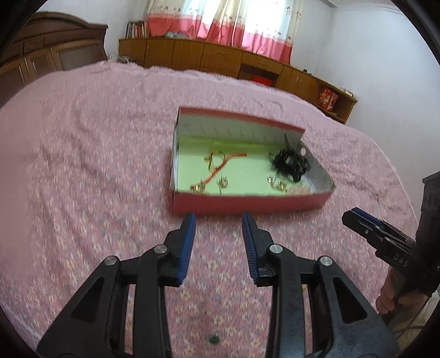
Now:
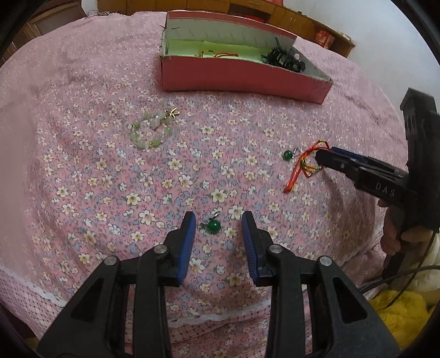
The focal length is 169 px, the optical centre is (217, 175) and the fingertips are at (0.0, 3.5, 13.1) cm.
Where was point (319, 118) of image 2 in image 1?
[317, 228]
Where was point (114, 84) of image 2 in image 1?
[126, 195]
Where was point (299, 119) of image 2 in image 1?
[297, 236]
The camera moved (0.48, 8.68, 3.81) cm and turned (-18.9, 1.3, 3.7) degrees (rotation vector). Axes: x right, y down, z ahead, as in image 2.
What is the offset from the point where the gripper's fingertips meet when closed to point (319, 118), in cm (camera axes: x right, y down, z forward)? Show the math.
Same point in image 1: (317, 228)
Lens distortion: too large to triangulate
Estimated depth ~ 22.5 cm
Right of the camera ~ 16.4 cm
Down from the camera ~ -9.1 cm
Offset = (right, down, depth) - fingertips = (16.4, -9.1, 22.5) - (0.0, 3.5, 13.1) = (16.4, -12.6, 9.4) cm
If I closed now, would that point be between the fingertips? no
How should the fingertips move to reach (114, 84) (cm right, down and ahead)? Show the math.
Same point in image 1: (126, 195)
Lens distortion: too large to triangulate
Estimated depth ~ 17.1 cm
Right of the camera ~ -13.8 cm
Down from the camera ~ -12.2 cm
Offset = (right, down, depth) - fingertips = (-13.8, -12.2, 17.1) - (0.0, 3.5, 13.1) = (-13.8, -15.7, 4.0) cm
If I closed now, would that point be between the fingertips? no
